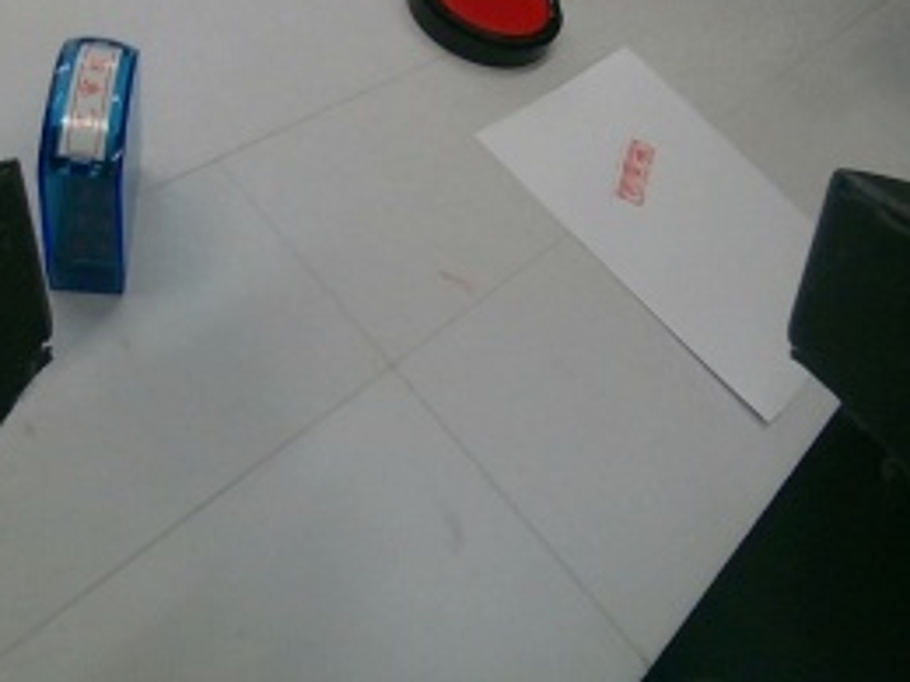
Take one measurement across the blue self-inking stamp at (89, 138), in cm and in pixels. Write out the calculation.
Real size ~ 6.7 cm
Opposite edges: (89, 40), (89, 288)
Size in pixels = 288 - 40 = 248 px
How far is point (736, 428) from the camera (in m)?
0.25
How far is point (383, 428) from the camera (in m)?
0.22
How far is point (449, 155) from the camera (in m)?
0.29
